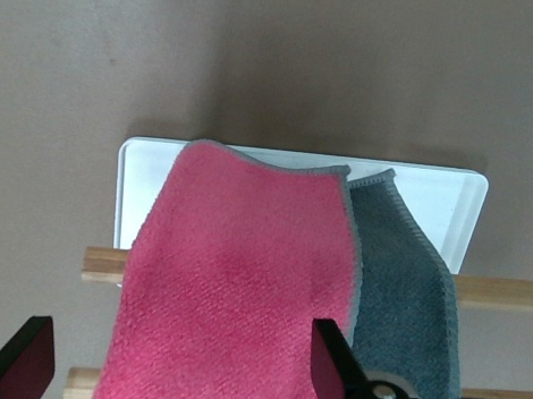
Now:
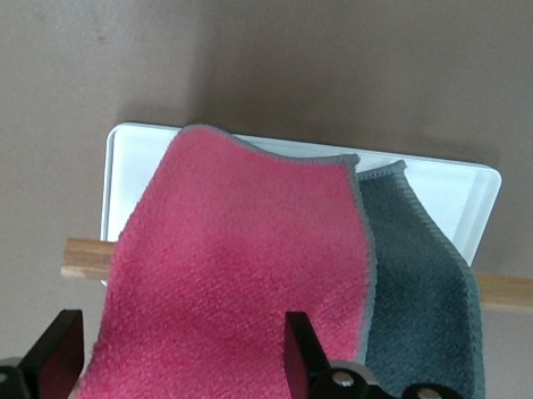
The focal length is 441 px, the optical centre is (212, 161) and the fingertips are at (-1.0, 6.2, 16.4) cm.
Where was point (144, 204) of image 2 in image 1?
[154, 215]
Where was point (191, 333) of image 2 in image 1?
[196, 330]
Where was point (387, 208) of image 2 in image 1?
[377, 213]
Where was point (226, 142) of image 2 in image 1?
[228, 155]
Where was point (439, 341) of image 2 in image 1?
[418, 336]
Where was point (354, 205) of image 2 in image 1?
[344, 213]
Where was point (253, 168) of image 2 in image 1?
[253, 179]
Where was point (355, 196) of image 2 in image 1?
[345, 205]
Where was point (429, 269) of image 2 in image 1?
[410, 271]
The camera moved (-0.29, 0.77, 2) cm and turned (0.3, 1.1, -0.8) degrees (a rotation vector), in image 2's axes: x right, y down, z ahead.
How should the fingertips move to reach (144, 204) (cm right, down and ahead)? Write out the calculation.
Same point in image 1: (154, 215)
Lens distortion: small
Corrected for the turn = (154, 215) rotated by (-0.3, -1.1, 0.8) degrees = (145, 217)
Parallax in y = 217 - 204 = 13 px
Pixels from centre = 217 - 161 = 56 px
Depth = (focal length × move down - pixels from centre × move ahead) / parallax = (441 × 0.77 - 56 × 2) / 13 = (339.57 - 112) / 13 = 227.57 / 13 = 17.5 cm
Right of the camera = (x - centre x) × depth / focal length = (144 - 212) × 17.5 / 441 = -2.7 cm
Down from the camera = (y - centre y) × depth / focal length = (204 - 161) × 17.5 / 441 = 1.7 cm
Offset = (right, down, depth) - fingertips = (-2.7, 1.7, 17.5) - (-1.0, 6.2, 16.4) = (-1.7, -4.5, 1.1) cm
Would closing now pinch that exact spot? no
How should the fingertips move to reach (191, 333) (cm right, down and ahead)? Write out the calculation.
Same point in image 1: (196, 330)
Lens distortion: small
Corrected for the turn = (196, 330) rotated by (-0.3, -1.1, 0.8) degrees = (185, 333)
Parallax in x = 185 - 191 = -6 px, too small to triangulate
Depth ≈ 15.1 cm
Right of the camera = (x - centre x) × depth / focal length = (191 - 212) × 15.1 / 441 = -0.7 cm
Down from the camera = (y - centre y) × depth / focal length = (333 - 161) × 15.1 / 441 = 5.9 cm
Offset = (right, down, depth) - fingertips = (-0.7, 5.9, 15.1) - (-1.0, 6.2, 16.4) = (0.3, -0.3, -1.3) cm
Would closing now pinch that exact spot? yes
